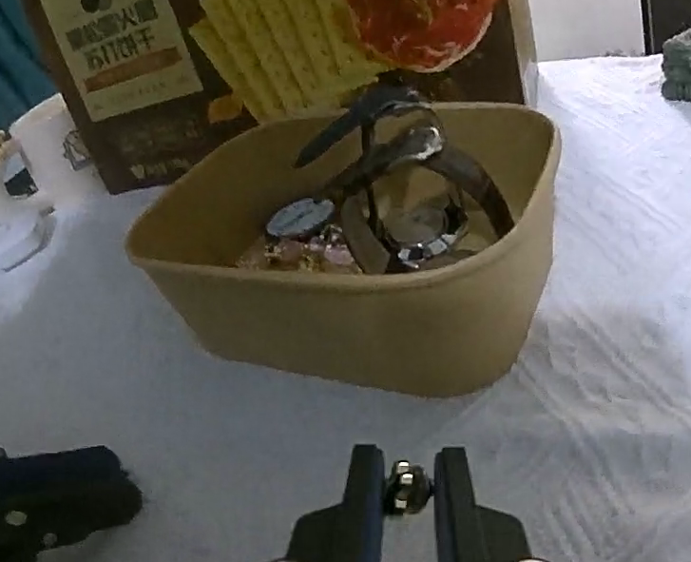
Q: Which has the larger distance to the camera, the spot at (76, 87) or the spot at (261, 324)?
A: The spot at (76, 87) is further.
Q: please estimate depth for the spot at (517, 151)
[centimetres]
A: It's roughly 22.6 cm from the lens.
Q: I'd like the distance from the camera to the spot at (569, 531). [centimetres]
A: Depth: 13.6 cm.
Q: how far away is the spot at (684, 263) from the camera in this shot
[centimetres]
A: Looks like 19.8 cm.
